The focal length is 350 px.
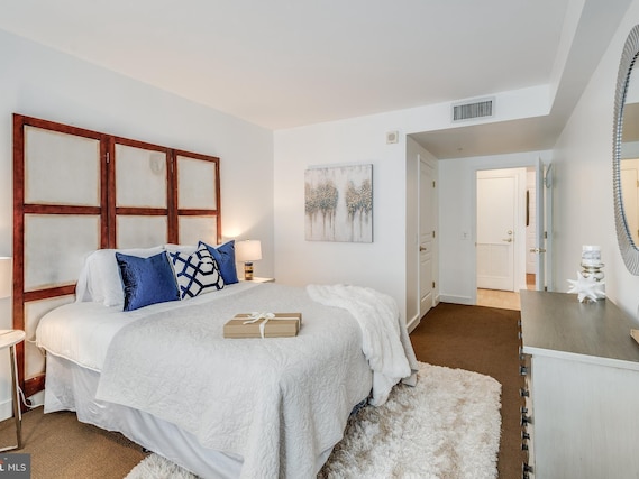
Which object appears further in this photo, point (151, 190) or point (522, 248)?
point (522, 248)

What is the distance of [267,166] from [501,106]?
108 inches

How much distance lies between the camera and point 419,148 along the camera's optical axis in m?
4.45

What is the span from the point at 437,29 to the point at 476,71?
2.70 ft

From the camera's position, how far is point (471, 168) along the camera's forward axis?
210 inches

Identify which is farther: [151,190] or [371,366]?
[151,190]

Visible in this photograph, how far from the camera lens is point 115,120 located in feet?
9.46

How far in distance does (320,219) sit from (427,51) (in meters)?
2.27

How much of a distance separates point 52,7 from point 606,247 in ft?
11.7

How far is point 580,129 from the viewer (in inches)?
112

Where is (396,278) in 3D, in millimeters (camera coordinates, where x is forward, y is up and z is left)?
(3989, -447, -878)

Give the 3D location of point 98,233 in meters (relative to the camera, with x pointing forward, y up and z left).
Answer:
(2.73, 0.04, 1.76)

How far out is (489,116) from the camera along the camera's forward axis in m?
3.43

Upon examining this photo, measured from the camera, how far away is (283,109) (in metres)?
3.84

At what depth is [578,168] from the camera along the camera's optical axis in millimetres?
2875

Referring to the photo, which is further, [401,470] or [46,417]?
[46,417]

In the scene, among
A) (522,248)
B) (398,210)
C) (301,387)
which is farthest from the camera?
(522,248)

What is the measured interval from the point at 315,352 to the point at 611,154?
6.42ft

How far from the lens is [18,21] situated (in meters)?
2.16

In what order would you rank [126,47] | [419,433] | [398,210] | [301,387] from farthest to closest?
[398,210], [126,47], [419,433], [301,387]

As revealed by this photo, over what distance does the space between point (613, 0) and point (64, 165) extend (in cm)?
336

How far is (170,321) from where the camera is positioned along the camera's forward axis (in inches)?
80.3

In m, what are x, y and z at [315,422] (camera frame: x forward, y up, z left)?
(1.57, -0.82, 0.02)
